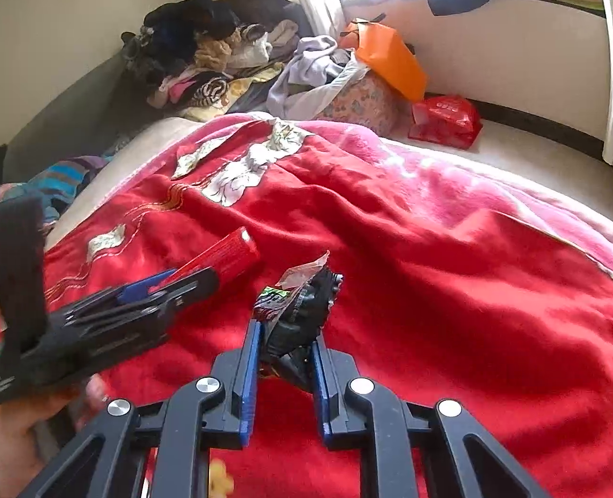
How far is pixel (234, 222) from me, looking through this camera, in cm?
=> 23.8 centimeters
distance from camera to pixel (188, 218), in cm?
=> 30.4 centimeters
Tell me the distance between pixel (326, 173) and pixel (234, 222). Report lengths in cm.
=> 8.6 centimeters
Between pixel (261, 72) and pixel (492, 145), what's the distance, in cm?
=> 120.2 centimeters
